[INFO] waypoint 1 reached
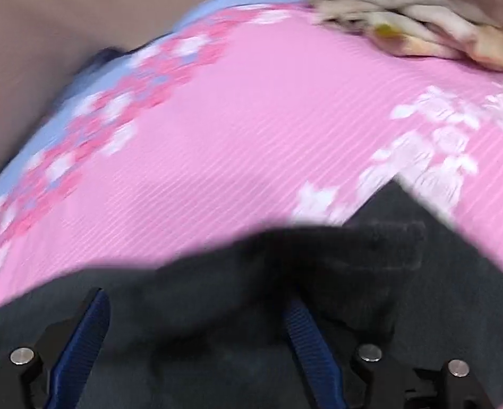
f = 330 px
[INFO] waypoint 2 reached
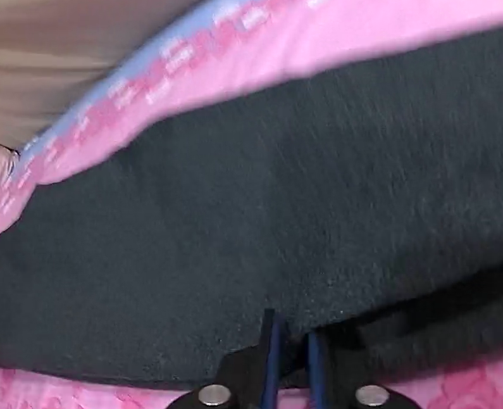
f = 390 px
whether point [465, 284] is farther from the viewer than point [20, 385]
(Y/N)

N

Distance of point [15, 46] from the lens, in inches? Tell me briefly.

Around 20.3 in.

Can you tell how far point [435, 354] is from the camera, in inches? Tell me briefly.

Approximately 4.2 in.

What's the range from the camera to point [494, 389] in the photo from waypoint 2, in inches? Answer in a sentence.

It's 3.5 in away.

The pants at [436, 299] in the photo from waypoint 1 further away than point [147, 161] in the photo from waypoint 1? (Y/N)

N

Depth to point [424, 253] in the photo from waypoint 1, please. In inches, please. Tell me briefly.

Estimated at 5.0 in.

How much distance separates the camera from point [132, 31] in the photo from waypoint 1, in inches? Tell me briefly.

Approximately 13.3 in.

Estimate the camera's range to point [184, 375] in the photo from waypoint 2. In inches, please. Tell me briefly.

6.1 in or so.

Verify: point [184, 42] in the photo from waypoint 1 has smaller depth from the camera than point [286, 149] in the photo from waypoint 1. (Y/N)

N

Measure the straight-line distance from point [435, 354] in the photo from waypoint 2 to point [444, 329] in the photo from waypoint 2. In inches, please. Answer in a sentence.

They're about 0.4 in apart.

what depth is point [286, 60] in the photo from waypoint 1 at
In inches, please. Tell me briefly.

Estimated at 9.6 in.

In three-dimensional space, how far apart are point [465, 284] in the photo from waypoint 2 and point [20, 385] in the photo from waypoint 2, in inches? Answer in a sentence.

That's roughly 12.4 in.

